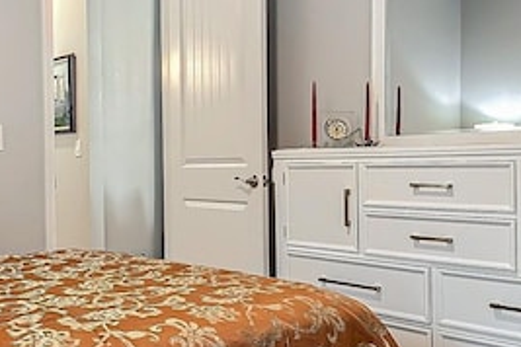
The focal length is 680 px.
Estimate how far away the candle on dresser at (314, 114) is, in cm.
309.1
